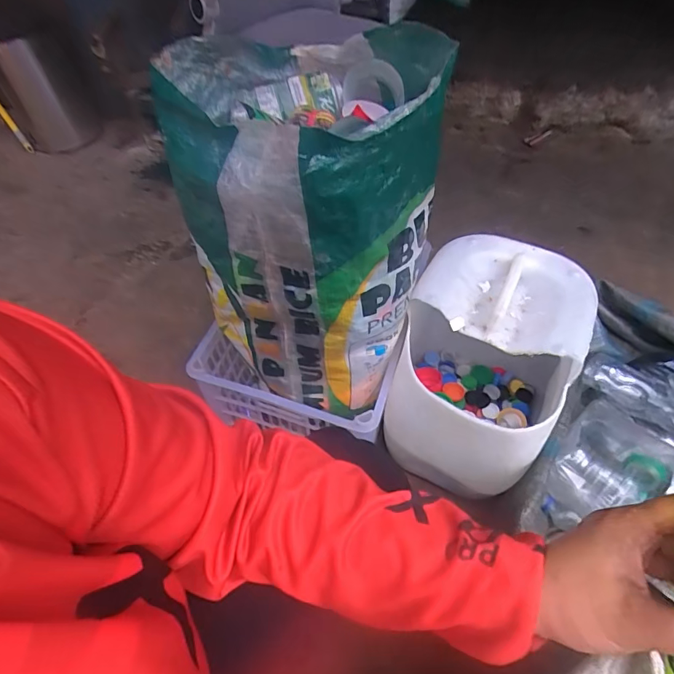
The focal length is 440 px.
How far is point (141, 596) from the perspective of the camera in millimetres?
224

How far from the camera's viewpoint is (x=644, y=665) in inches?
15.82

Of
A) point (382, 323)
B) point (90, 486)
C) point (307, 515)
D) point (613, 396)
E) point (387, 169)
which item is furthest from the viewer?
point (613, 396)

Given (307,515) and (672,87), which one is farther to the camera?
(672,87)

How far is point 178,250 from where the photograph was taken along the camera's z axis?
113.2cm

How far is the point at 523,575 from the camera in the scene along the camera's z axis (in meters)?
0.241

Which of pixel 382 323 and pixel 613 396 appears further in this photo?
pixel 613 396

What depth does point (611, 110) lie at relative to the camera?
1337mm

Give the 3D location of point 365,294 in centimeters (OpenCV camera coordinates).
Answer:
(3.2, -4.7, 49.3)

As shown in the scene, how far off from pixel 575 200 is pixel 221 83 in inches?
42.73

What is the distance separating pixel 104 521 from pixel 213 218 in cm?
30.8

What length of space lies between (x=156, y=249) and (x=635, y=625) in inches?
45.32

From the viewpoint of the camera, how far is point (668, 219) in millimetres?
1210

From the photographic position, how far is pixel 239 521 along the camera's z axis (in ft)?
0.930

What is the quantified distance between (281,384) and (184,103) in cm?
39.0

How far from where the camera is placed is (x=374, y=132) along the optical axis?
0.345 meters

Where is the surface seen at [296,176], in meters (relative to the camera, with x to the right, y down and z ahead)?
(-0.032, -0.126, 0.344)

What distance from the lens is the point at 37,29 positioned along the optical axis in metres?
1.000

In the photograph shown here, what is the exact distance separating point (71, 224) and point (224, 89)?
0.953 meters

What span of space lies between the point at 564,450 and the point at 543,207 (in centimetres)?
80.1

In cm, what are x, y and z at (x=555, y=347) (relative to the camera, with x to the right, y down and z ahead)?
(26.8, 1.2, 53.8)

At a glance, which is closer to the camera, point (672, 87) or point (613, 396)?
point (613, 396)

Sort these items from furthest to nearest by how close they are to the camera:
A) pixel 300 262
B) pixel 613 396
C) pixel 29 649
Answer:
1. pixel 613 396
2. pixel 300 262
3. pixel 29 649
